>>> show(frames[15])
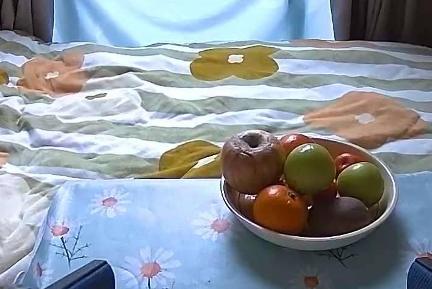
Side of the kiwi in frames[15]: right.
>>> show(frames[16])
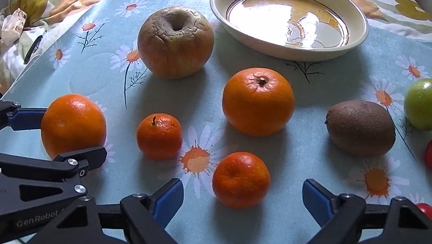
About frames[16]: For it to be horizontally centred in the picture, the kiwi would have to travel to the left.
